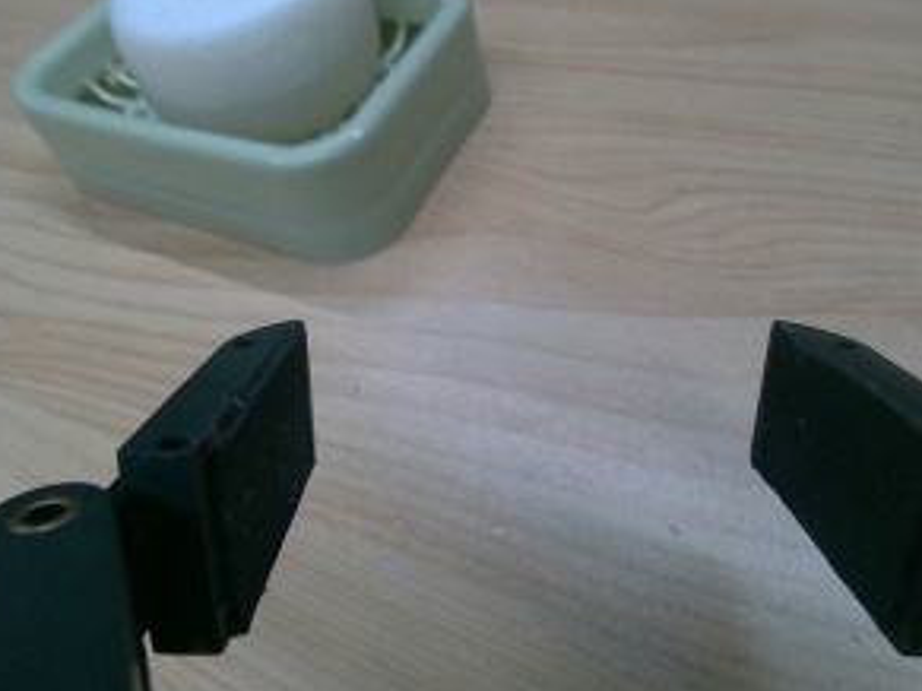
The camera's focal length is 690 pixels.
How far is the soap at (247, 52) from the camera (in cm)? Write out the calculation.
Actual span ≈ 6.2 cm
Opposite edges: (121, 52), (378, 52)
Apparent span = 378 - 121 = 257 px
Depth = focal length · actual span / apparent span = 690 · 6.2 / 257 = 16.6 cm
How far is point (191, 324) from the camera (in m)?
0.177
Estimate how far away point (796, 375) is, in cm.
9.2
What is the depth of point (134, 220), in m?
0.203
